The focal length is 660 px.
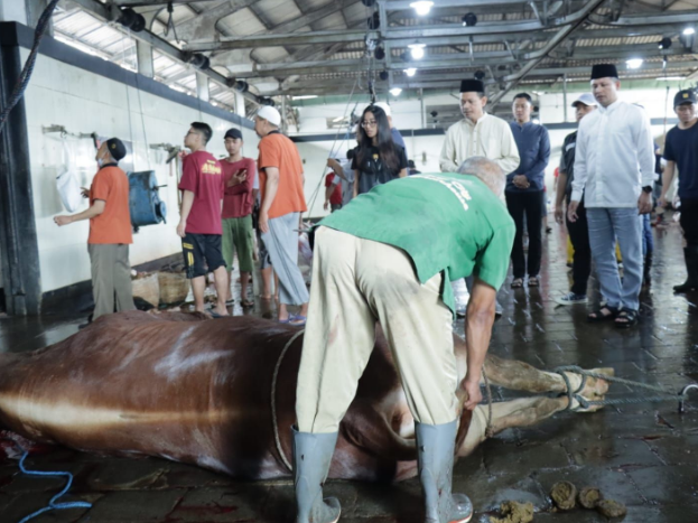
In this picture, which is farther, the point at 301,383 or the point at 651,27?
the point at 651,27

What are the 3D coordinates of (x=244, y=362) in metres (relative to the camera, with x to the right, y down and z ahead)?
(-0.42, 0.40, 2.63)

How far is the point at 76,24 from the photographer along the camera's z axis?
10.6 meters

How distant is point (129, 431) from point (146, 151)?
8.16 metres

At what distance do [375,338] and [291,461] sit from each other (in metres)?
0.58

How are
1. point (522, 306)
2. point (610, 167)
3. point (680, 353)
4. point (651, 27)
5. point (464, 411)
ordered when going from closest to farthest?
1. point (464, 411)
2. point (680, 353)
3. point (610, 167)
4. point (522, 306)
5. point (651, 27)

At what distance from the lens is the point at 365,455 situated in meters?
2.51

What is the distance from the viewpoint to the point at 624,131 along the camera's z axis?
195 inches

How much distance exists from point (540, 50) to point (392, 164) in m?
9.60

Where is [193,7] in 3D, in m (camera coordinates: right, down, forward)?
(-2.73, -4.46, 11.58)

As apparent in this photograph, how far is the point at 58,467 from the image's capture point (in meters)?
2.93

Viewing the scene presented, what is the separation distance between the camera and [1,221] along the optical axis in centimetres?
702

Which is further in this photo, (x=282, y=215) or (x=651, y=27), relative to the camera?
(x=651, y=27)

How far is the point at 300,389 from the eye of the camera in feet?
7.14

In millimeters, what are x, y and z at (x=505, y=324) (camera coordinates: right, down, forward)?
(1266, 506, 5315)

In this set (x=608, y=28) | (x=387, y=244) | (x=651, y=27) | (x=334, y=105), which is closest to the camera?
(x=387, y=244)

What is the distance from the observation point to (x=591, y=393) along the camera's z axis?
3.28 meters

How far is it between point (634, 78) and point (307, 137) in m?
11.3

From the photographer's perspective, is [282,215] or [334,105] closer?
[282,215]

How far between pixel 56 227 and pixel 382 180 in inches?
162

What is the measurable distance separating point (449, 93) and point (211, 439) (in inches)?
813

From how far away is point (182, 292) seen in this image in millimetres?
7448

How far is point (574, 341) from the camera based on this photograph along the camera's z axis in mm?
4668
